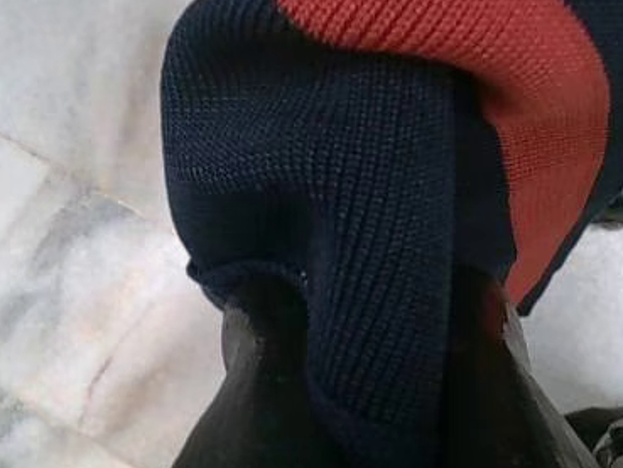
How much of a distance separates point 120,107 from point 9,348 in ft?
1.07

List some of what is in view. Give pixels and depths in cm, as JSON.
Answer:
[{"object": "navy knitted garment", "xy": [394, 191], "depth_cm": 6.5}]

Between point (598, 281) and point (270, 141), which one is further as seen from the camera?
point (598, 281)

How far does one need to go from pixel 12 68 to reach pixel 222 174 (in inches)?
35.69

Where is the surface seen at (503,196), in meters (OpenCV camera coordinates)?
(0.027, -0.005, 0.097)

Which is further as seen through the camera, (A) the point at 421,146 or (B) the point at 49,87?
(B) the point at 49,87

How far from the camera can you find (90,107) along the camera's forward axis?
2.794ft

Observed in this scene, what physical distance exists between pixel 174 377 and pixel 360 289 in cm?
75.2

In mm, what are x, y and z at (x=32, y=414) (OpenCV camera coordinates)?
(-336, 218, 802)

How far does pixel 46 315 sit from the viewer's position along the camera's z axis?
81.8 centimetres

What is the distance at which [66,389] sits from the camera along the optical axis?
2.621 feet

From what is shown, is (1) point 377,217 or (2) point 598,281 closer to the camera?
(1) point 377,217

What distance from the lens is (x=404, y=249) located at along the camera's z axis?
0.06 metres

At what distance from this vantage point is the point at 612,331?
0.69 m

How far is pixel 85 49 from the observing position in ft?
2.84

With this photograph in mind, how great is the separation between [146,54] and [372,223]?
84.4cm

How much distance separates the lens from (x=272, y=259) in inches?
3.54

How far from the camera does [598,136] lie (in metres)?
0.09
